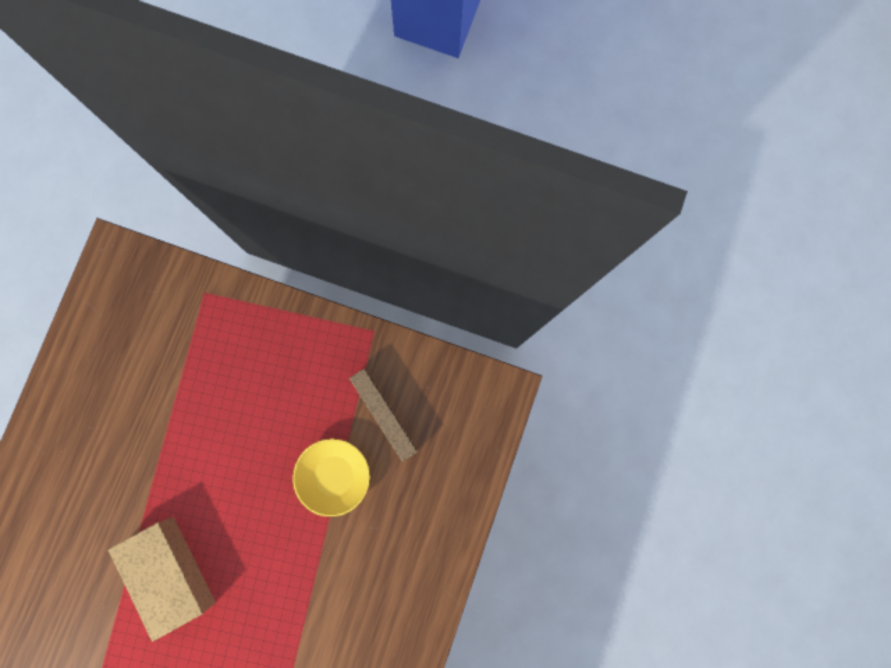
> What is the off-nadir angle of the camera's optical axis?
approximately 7°
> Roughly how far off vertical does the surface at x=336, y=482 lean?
approximately 90°
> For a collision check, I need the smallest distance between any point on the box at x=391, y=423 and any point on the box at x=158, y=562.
approximately 11 in
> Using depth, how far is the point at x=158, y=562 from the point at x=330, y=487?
approximately 9 in
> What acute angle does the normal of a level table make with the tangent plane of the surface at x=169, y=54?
approximately 0°
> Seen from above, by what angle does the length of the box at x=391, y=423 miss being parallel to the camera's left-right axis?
approximately 57°
